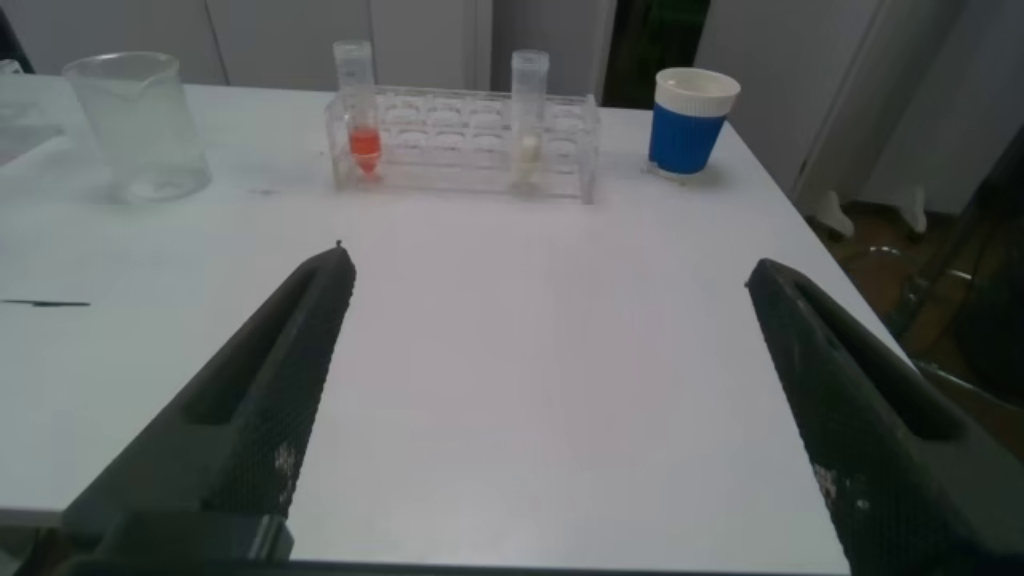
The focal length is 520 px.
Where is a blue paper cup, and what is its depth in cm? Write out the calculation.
Position in the image: (695, 93)
Edges: (688, 173), (699, 68)
Span in the image = √((699 - 688)² + (173 - 68)²) = 106 px
True span ≈ 10.4 cm
Depth = focal length × true span / span in the image = 520 × 10.4 / 106 = 51.0 cm
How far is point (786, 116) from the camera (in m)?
1.48
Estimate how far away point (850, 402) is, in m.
0.09
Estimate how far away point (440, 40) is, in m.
1.11
